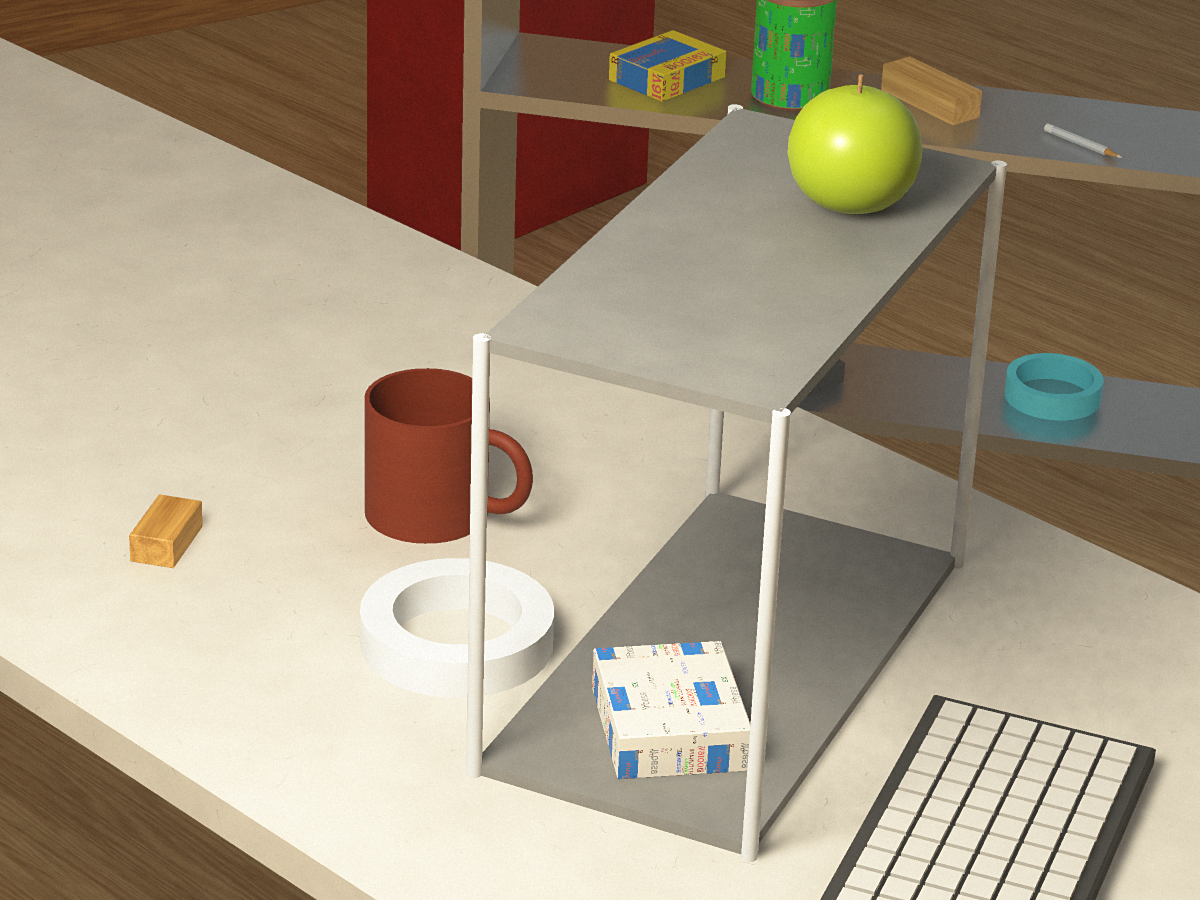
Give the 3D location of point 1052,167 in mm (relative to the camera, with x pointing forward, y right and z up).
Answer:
(2879, 413, 258)

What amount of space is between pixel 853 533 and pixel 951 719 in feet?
0.718

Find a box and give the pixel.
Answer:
(670,710)

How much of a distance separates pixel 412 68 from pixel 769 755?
2289 mm

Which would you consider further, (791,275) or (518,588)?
(518,588)

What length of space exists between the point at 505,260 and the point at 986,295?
1360 millimetres

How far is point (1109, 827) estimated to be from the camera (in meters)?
1.703

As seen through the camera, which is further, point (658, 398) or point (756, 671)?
point (658, 398)

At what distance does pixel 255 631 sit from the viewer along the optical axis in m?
1.868

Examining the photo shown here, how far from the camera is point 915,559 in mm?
1950

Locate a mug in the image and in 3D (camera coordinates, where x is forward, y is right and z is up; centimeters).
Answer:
[427, 457], at (193.0, -10.6, -0.5)

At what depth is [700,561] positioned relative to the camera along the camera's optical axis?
1.939 metres

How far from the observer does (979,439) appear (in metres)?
3.029

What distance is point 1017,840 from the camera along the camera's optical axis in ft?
5.536

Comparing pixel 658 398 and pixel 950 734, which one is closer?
pixel 950 734

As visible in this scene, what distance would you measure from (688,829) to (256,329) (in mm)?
645

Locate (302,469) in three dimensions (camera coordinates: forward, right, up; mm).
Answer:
(2035, -192, -13)

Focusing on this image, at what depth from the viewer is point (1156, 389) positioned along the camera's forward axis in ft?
10.227

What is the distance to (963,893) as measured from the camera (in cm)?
164.5
